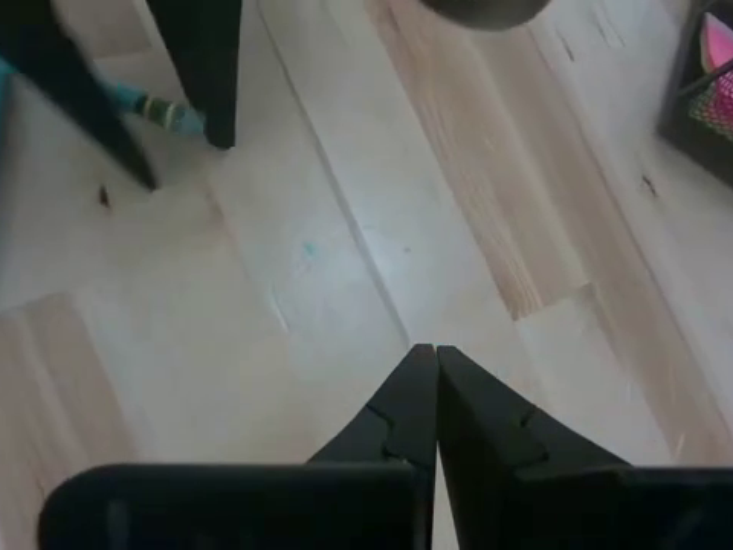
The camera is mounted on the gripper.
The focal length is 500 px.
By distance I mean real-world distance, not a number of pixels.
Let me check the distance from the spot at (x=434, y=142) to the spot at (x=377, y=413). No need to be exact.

approximately 15 cm

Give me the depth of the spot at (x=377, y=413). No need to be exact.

approximately 7 cm

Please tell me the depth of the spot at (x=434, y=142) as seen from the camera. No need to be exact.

approximately 21 cm

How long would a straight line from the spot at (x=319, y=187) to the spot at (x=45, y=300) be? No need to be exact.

approximately 10 cm

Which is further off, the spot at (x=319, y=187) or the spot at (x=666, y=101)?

the spot at (x=666, y=101)

